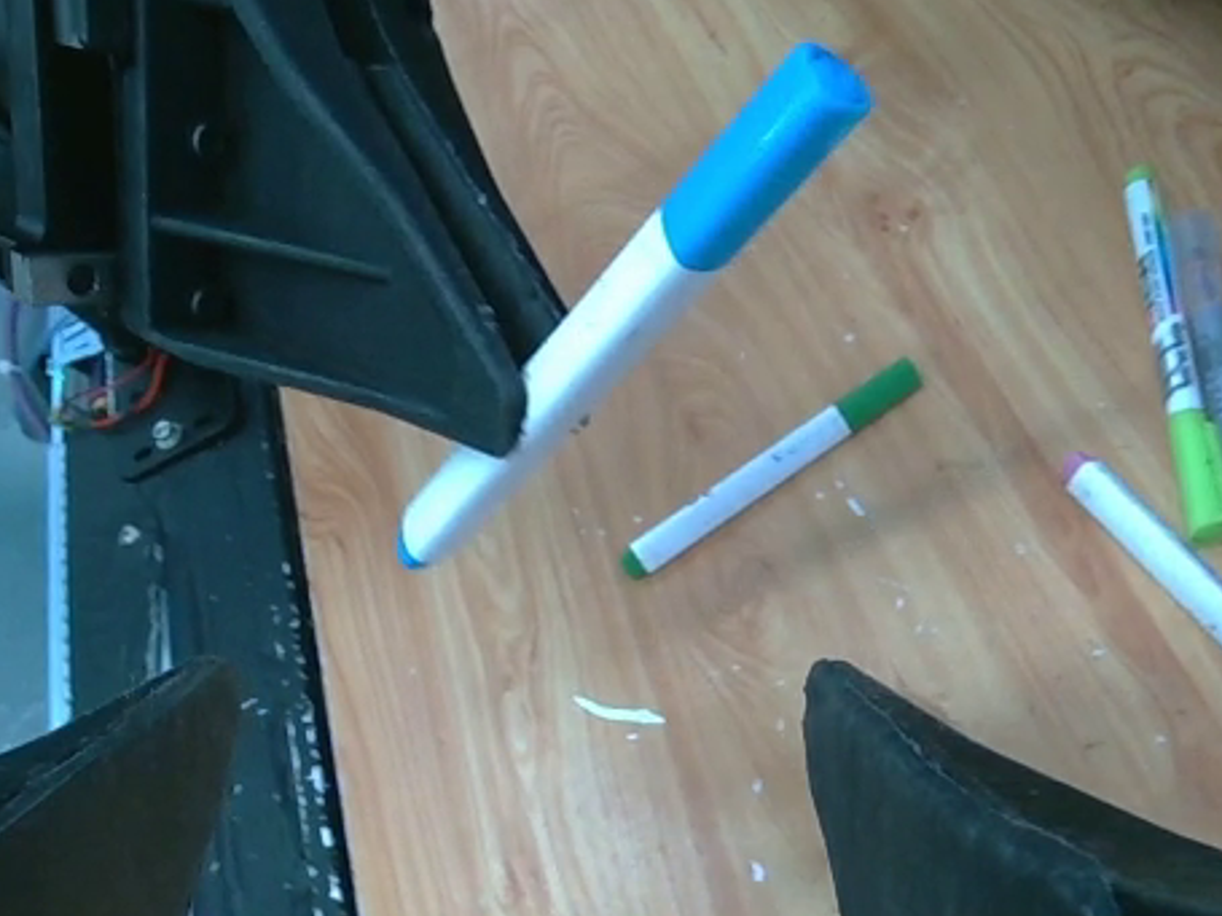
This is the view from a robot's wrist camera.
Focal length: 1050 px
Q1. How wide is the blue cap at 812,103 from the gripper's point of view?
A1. 1.2cm

